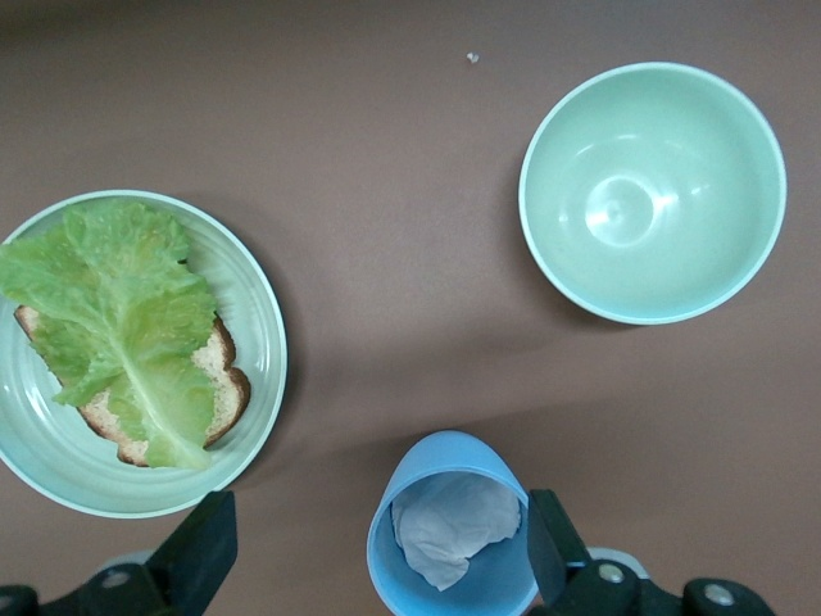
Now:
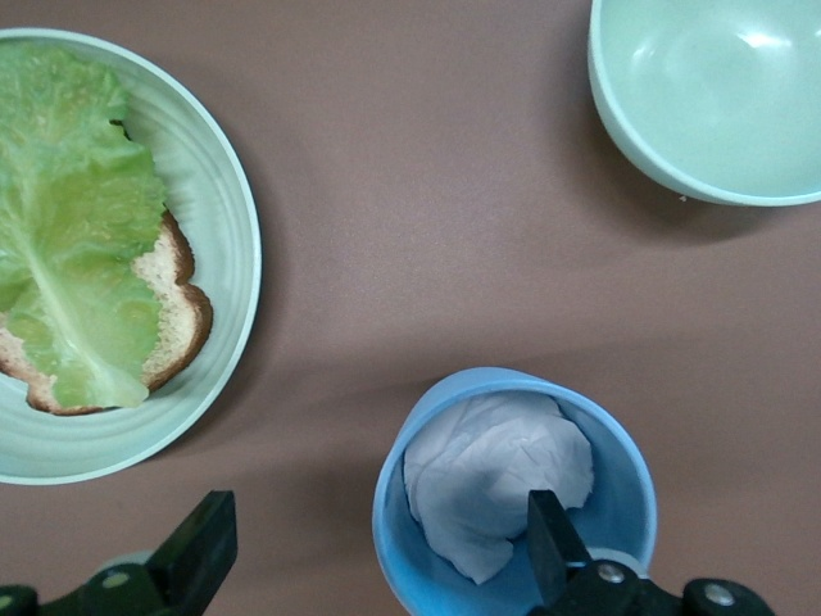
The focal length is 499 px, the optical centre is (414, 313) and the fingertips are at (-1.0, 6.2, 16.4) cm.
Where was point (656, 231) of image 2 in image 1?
[580, 320]
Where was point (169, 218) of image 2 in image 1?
[218, 321]
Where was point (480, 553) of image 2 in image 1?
[444, 569]
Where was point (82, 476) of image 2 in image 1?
[159, 512]
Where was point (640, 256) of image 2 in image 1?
[567, 340]
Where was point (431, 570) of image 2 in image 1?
[408, 581]
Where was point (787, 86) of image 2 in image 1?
[669, 232]
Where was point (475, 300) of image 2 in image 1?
[444, 375]
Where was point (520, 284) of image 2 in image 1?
[478, 362]
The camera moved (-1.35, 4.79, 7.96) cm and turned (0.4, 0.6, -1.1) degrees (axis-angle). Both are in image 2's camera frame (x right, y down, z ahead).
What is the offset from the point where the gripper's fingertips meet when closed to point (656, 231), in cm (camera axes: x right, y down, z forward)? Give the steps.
In image 1: (580, 320)
Lens distortion: small
Corrected for the turn = (580, 320) rotated by (-0.4, -0.6, 1.1) degrees = (574, 327)
Disparity in y = 327 - 231 = 96 px
Pixels from centre = 327 - 313 = 14 px
Depth = (focal length × move down - pixels from centre × move ahead) / disparity = (499 × 4.79 - 14 × 7.96) / 96 = (2390.21 - 111.44) / 96 = 2278.77 / 96 = 23.7 cm
Right of the camera = (x - centre x) × depth / focal length = (656 - 414) × 23.7 / 499 = 11.5 cm
Down from the camera = (y - centre y) × depth / focal length = (231 - 313) × 23.7 / 499 = -3.9 cm
From the fingertips = (right, down, depth) - fingertips = (11.5, -3.9, 23.7) - (-1.0, 6.2, 16.4) = (12.5, -10.1, 7.3) cm
Between the fingers? no
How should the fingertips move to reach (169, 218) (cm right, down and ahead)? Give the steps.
In image 1: (218, 321)
Lens distortion: small
Corrected for the turn = (218, 321) rotated by (-0.4, -0.6, 1.1) degrees = (212, 321)
Disparity in y = 321 - 218 = 103 px
Pixels from centre = 321 - 313 = 8 px
Depth = (focal length × move down - pixels from centre × move ahead) / disparity = (499 × 4.79 - 8 × 7.96) / 103 = (2390.21 - 63.68) / 103 = 2326.53 / 103 = 22.6 cm
Right of the camera = (x - centre x) × depth / focal length = (169 - 414) × 22.6 / 499 = -11.1 cm
Down from the camera = (y - centre y) × depth / focal length = (218 - 313) × 22.6 / 499 = -4.3 cm
From the fingertips = (right, down, depth) - fingertips = (-11.1, -4.3, 22.6) - (-1.0, 6.2, 16.4) = (-10.1, -10.5, 6.2) cm
Between the fingers? no
